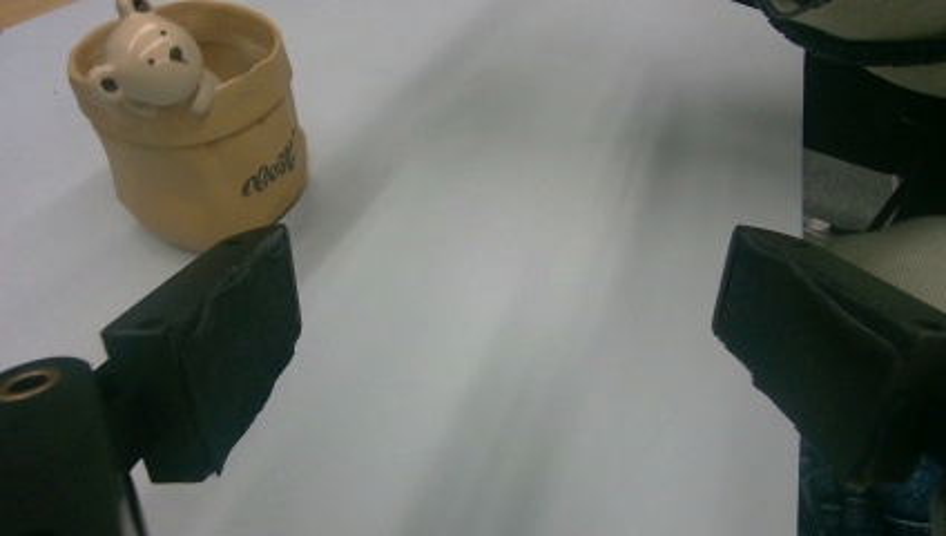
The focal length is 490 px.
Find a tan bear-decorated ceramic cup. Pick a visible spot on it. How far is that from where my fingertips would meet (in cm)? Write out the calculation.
Where the fingertips would meet: at (516, 276), depth ≈ 11.2 cm
Tan bear-decorated ceramic cup: at (208, 166), depth ≈ 18.7 cm
Ahead = object depth - fingertip depth = 18.7 - 11.2 = 7.5 cm
Right of the fingertips ≈ -11.3 cm
Down from the fingertips ≈ -4.2 cm
Distance = √(ahead² + right² + down²) = √(7.5² + (-11.3)² + (-4.2)²) = 14.2 cm
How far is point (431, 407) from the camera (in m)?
0.192
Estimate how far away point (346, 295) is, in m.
0.219
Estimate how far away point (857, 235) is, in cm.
31.8
